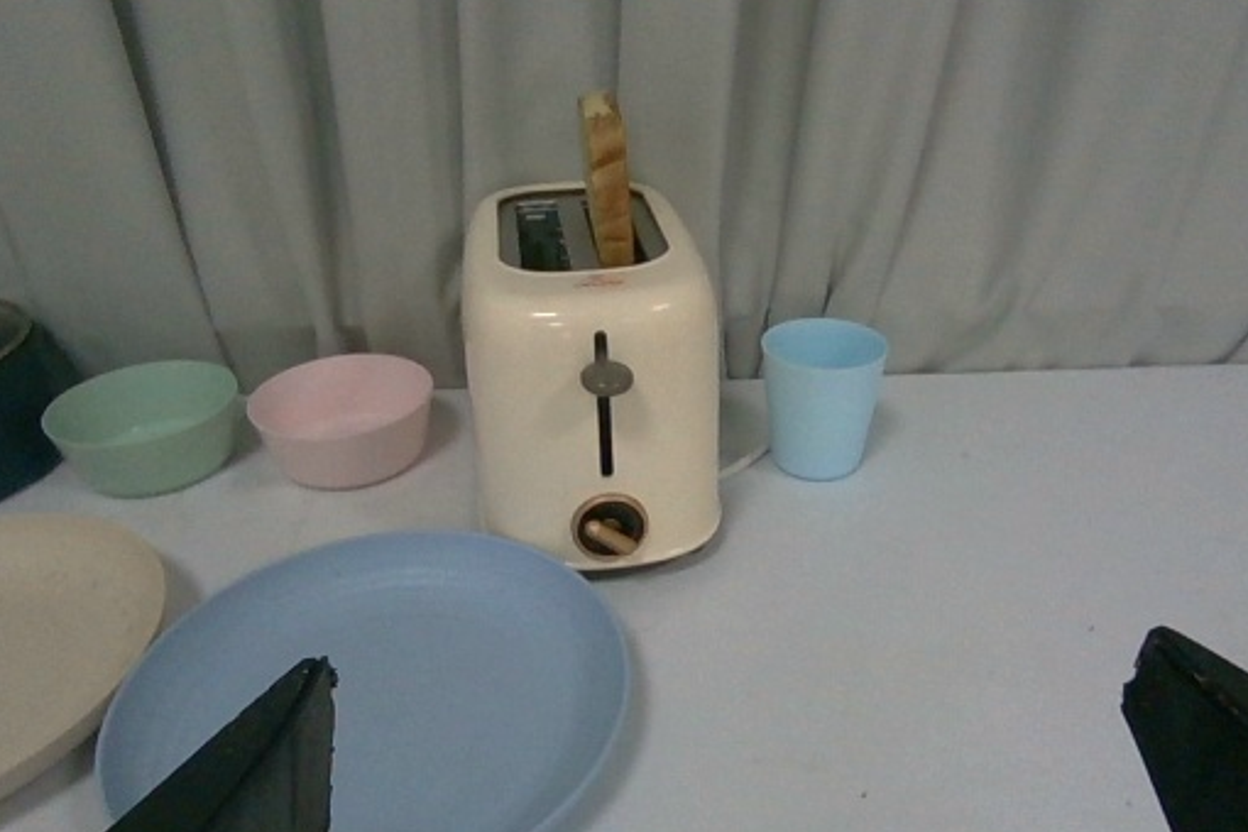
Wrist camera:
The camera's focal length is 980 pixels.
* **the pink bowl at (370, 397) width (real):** 11 cm
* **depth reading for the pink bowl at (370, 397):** 68 cm
